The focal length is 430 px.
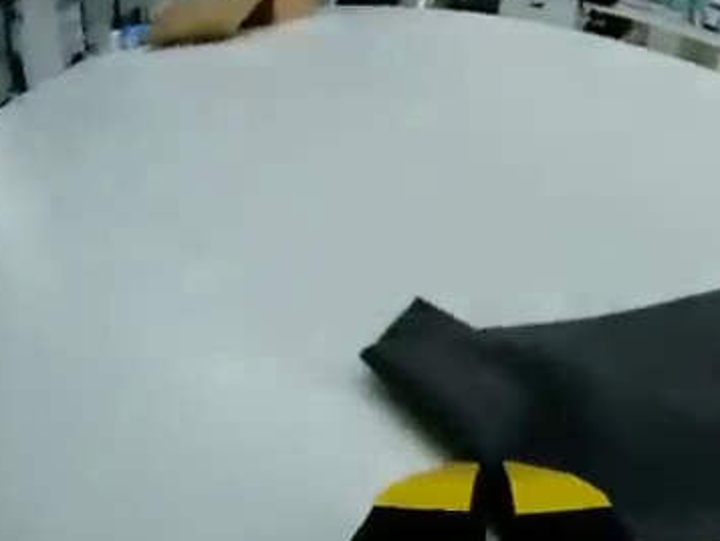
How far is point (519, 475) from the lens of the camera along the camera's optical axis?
98mm

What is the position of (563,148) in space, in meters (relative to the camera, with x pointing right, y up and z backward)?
(0.151, 0.096, -0.291)

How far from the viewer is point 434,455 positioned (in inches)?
5.10

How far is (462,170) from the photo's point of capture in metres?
0.271

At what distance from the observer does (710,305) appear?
14.3 centimetres

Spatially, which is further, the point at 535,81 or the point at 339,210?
the point at 535,81

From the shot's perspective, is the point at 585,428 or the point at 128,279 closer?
the point at 585,428

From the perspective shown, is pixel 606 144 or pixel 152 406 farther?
pixel 606 144

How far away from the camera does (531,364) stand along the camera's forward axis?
0.448ft

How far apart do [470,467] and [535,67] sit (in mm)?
519

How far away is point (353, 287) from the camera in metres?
0.200

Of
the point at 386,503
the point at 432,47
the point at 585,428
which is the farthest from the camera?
the point at 432,47

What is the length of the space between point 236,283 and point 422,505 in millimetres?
154

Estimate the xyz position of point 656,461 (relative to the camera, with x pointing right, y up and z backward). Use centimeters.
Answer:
(8.9, -6.1, -10.0)

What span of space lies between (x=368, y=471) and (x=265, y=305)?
95 mm

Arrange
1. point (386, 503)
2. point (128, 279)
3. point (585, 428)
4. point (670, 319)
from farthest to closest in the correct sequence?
point (128, 279)
point (670, 319)
point (585, 428)
point (386, 503)

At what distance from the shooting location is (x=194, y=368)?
6.88 inches

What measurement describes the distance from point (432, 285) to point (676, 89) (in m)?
0.547

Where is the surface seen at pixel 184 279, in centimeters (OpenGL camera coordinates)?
(-9.8, -0.4, -22.1)

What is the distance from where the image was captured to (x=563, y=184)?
251 mm

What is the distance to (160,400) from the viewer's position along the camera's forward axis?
162 mm

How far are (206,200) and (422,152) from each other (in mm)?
154

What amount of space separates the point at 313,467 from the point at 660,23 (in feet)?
7.920
